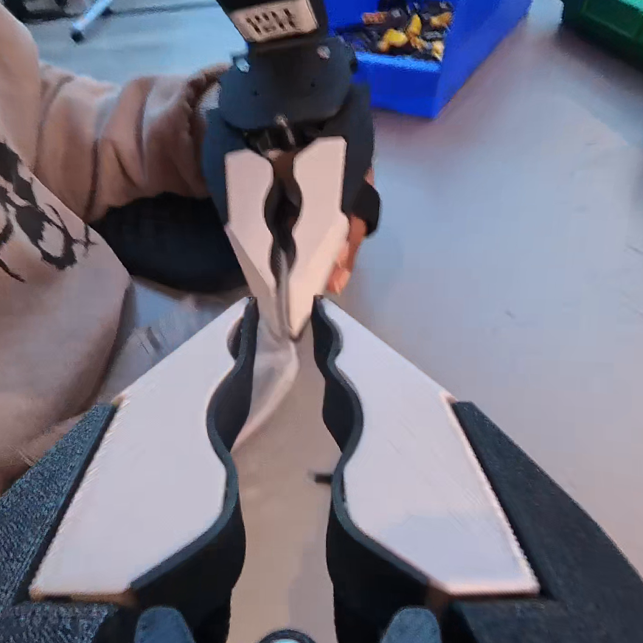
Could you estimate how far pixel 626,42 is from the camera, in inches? 19.5 inches
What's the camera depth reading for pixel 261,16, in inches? 9.6 inches
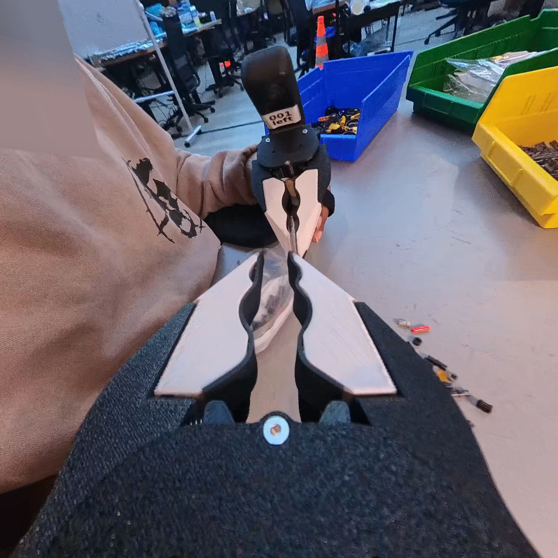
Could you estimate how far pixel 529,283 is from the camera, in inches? 9.5 inches
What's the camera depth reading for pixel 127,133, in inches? 11.6 inches
